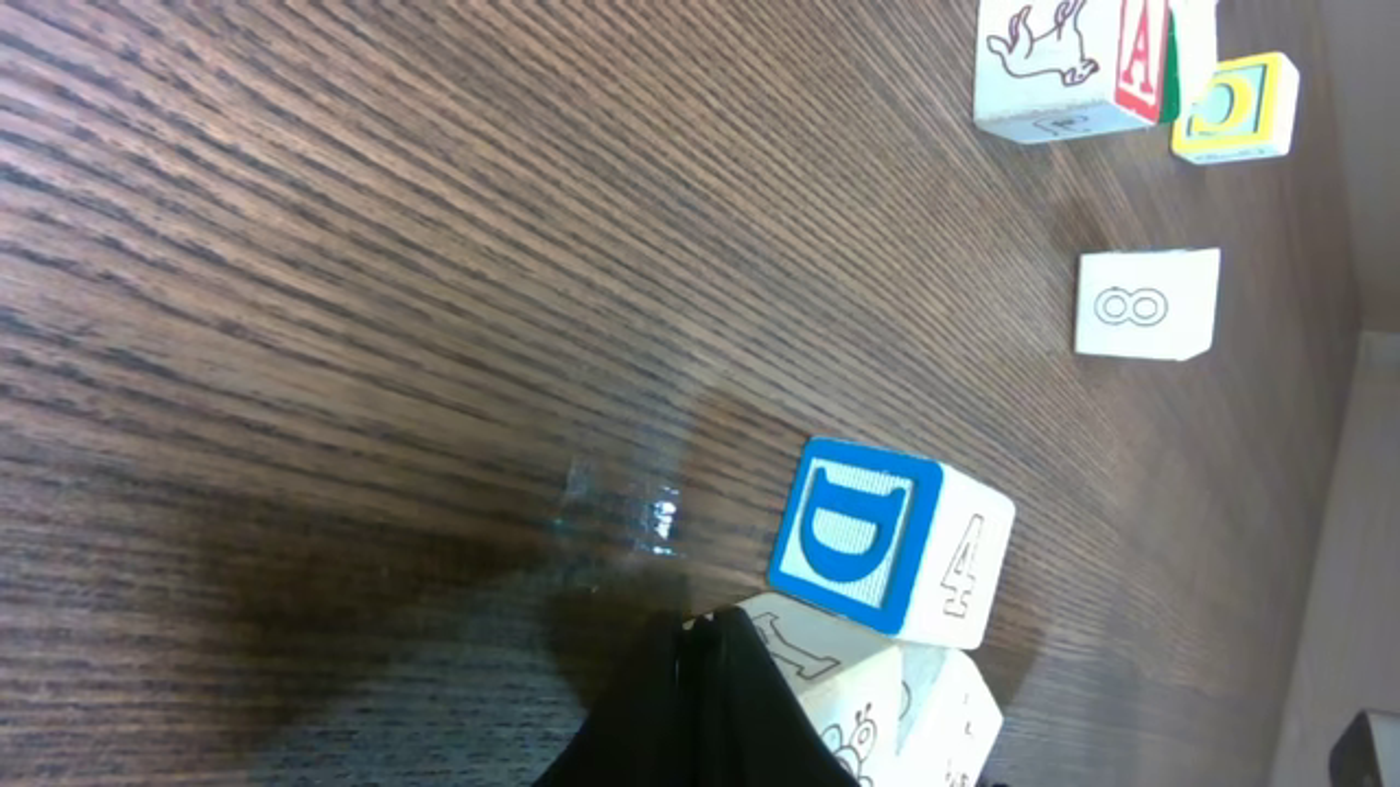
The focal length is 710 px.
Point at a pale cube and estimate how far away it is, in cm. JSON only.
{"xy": [897, 527], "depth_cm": 11.7}
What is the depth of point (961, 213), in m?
0.165
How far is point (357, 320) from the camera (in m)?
0.081
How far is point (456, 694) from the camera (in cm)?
9.4
